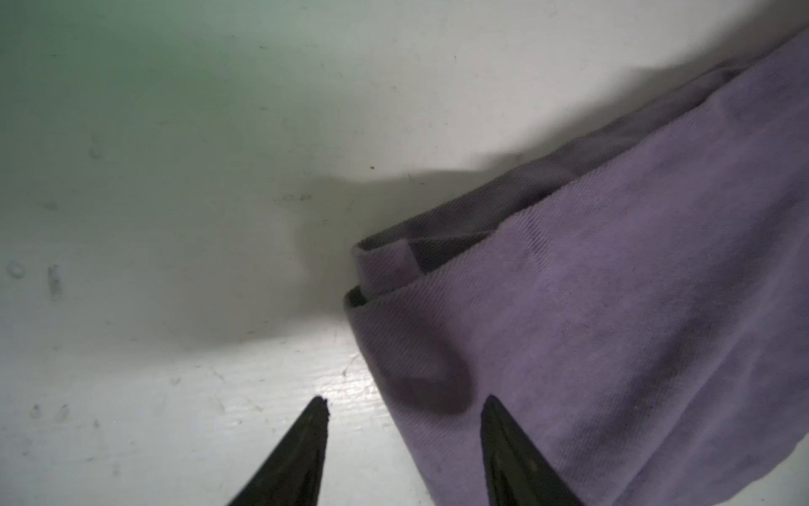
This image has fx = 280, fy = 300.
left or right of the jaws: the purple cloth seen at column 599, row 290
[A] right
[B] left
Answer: A
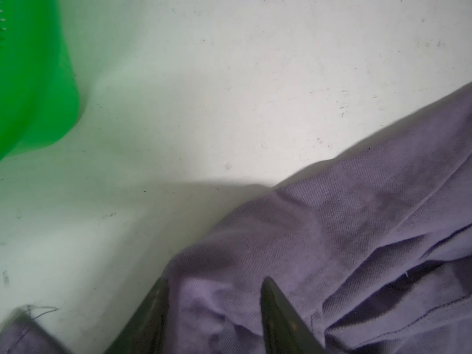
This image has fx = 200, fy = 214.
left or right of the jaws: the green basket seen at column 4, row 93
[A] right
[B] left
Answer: B
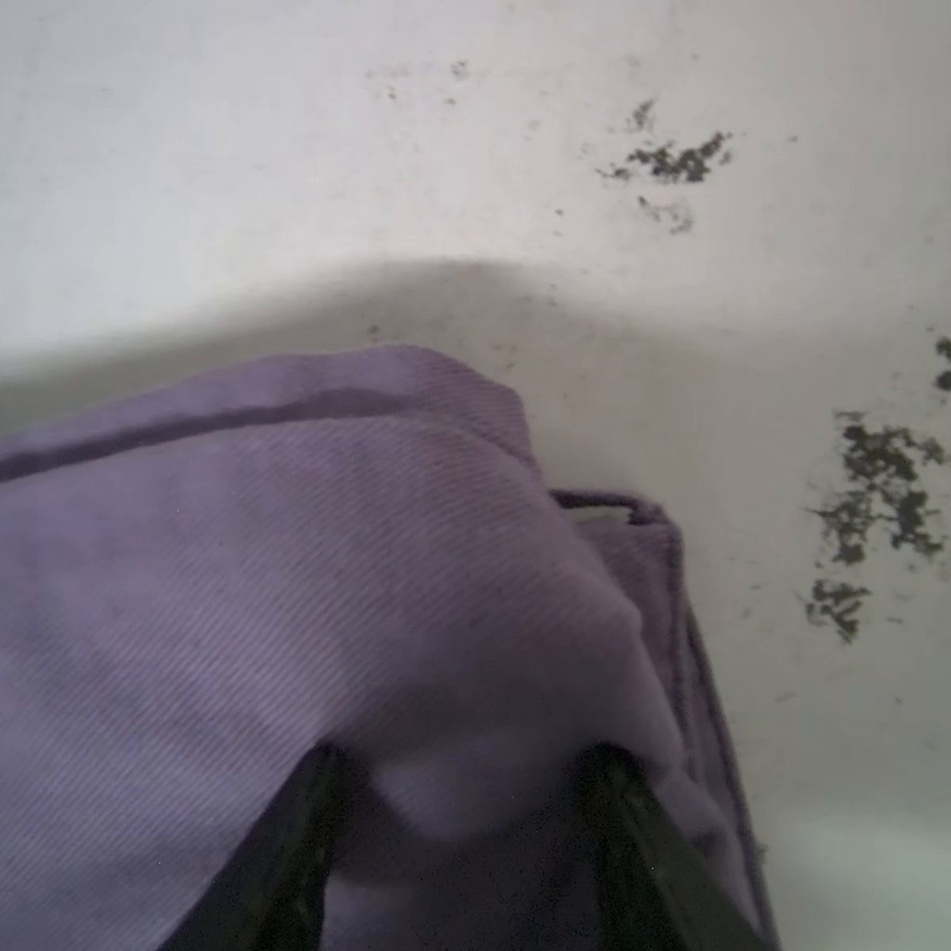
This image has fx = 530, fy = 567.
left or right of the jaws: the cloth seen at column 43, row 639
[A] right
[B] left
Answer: B
